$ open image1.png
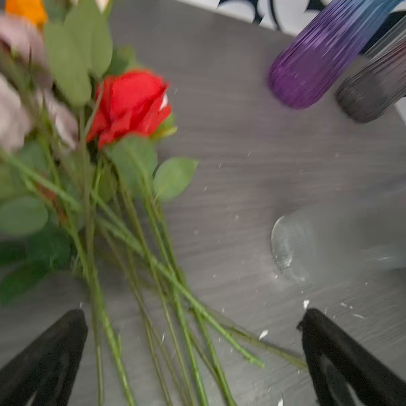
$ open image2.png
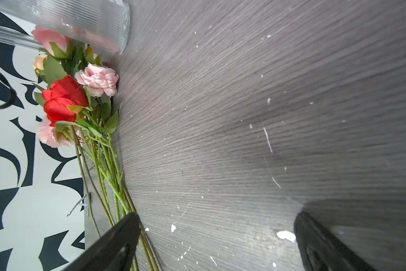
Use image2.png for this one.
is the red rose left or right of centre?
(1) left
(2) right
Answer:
1
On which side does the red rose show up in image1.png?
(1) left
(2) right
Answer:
1
